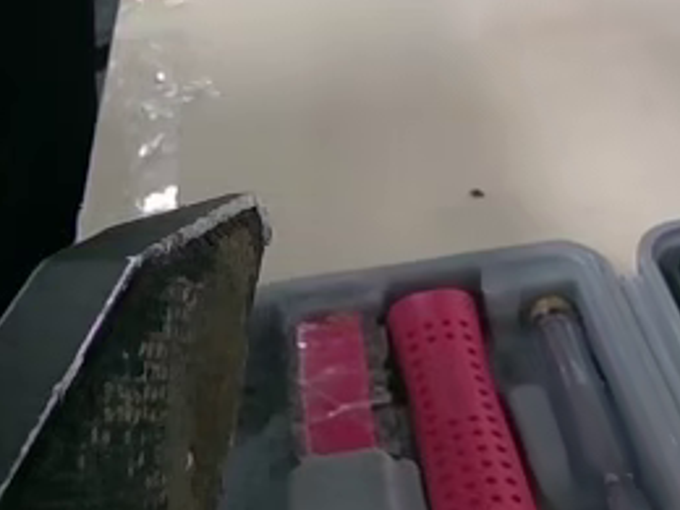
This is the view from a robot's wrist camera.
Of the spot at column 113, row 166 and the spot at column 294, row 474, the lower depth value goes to the spot at column 294, row 474.
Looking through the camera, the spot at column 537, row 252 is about 269 mm away.
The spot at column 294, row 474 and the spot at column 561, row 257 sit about 91 mm from each other.
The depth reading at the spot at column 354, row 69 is 398 mm.
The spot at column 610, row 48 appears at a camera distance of 394 mm.
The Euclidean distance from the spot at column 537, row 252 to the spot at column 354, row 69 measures 156 mm.
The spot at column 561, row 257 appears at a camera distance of 268 mm.
